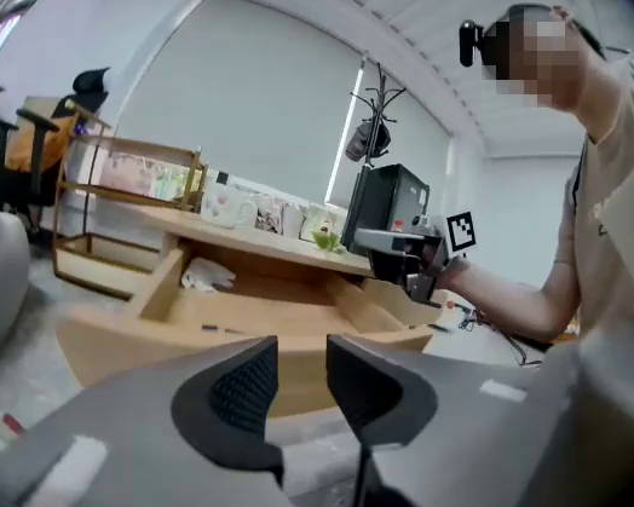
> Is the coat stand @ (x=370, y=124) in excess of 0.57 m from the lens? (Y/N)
Y
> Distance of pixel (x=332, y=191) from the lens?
1.56 m
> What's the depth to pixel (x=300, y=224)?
1.30 m
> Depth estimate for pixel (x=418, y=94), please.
1.79 m
